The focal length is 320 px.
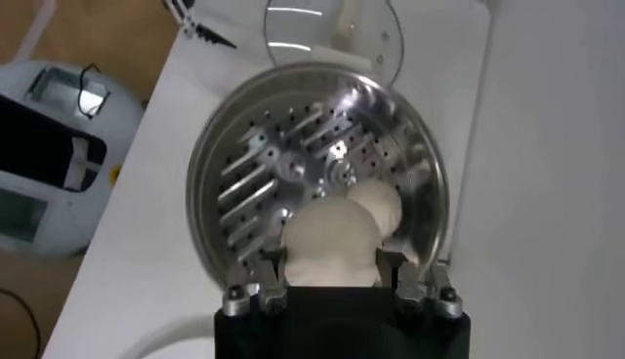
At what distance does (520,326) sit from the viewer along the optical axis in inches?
16.79

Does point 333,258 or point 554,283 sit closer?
point 333,258

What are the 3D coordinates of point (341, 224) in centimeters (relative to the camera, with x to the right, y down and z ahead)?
(1.7, 3.0, 22.2)

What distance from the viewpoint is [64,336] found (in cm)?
45.3

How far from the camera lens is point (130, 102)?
1.012 metres

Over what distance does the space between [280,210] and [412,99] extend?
1.317ft

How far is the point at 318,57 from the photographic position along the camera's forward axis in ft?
1.316

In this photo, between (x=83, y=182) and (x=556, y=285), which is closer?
(x=556, y=285)

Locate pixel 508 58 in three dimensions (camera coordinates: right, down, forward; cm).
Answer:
(39.2, -25.1, 64.7)

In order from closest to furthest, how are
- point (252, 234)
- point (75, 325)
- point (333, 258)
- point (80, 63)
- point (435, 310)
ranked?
point (435, 310) < point (333, 258) < point (252, 234) < point (75, 325) < point (80, 63)

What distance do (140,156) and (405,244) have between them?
43.1cm

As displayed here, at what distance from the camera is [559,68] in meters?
0.509

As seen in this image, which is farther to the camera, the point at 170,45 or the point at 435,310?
the point at 170,45

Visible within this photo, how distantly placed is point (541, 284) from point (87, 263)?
643 millimetres

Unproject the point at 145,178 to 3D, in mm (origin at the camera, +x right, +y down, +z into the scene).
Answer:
(-274, -5, 510)

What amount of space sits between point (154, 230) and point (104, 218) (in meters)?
0.077

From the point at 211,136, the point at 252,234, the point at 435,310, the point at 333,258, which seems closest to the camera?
the point at 435,310

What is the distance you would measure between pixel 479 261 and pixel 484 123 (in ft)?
0.946

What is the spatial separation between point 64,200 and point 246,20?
759 mm

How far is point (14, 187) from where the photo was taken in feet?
2.900

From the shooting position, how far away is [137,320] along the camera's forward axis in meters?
0.475

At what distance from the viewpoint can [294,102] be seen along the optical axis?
424 mm

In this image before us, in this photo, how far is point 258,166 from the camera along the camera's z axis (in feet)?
1.327
